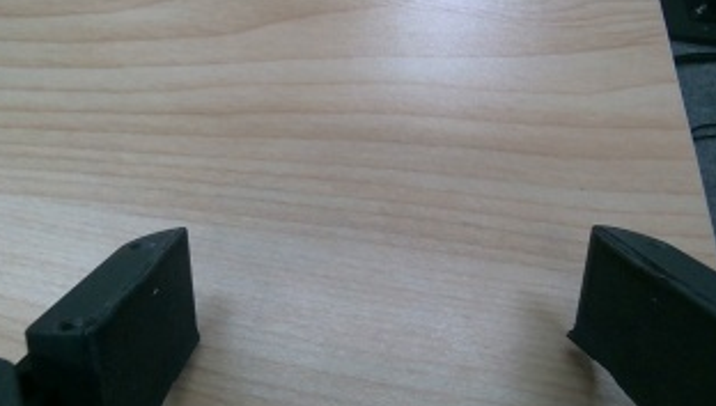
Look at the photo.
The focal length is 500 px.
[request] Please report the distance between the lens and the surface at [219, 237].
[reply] 11.4 cm, roughly.
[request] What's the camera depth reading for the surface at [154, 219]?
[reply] Close to 11.6 cm.
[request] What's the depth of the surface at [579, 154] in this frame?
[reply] 13.1 cm, roughly.
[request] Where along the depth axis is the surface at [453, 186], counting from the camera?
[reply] Maybe 12.4 cm.
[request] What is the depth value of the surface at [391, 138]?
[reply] 13.1 cm from the camera.
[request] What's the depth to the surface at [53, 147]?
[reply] Roughly 12.5 cm.
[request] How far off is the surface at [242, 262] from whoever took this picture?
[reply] The surface at [242, 262] sits about 11.1 cm away.
